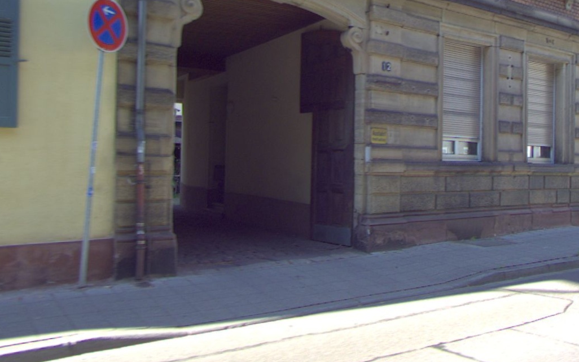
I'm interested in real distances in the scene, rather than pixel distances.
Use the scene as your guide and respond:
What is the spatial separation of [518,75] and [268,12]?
5271mm

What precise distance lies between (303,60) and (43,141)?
16.7 ft

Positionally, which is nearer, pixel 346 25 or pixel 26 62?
pixel 26 62

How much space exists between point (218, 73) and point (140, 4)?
25.3 feet

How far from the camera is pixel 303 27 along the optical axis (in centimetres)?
1031

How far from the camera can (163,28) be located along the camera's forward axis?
6973 mm

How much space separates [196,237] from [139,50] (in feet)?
13.4

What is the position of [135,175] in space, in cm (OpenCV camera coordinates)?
(-184, -8, 682)

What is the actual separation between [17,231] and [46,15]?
7.61 feet

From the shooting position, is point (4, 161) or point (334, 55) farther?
point (334, 55)

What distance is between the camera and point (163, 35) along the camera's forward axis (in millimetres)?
6960

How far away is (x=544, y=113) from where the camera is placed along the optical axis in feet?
39.5

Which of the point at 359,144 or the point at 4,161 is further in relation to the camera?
the point at 359,144

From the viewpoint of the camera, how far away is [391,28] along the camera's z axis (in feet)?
29.6

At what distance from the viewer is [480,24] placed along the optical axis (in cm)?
1035

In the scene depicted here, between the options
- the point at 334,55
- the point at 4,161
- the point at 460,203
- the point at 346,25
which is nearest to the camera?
the point at 4,161

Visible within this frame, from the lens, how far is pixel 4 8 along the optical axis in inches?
242

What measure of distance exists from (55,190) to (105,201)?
0.56 m

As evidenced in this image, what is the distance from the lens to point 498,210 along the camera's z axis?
10.7m

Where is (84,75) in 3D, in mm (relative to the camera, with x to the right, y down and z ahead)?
(-2377, -1185, 6576)

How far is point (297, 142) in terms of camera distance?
10.7 m

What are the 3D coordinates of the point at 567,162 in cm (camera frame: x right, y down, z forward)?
(615, -39, 1191)

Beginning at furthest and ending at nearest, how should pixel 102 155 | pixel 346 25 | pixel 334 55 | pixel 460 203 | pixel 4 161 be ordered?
pixel 460 203 → pixel 334 55 → pixel 346 25 → pixel 102 155 → pixel 4 161
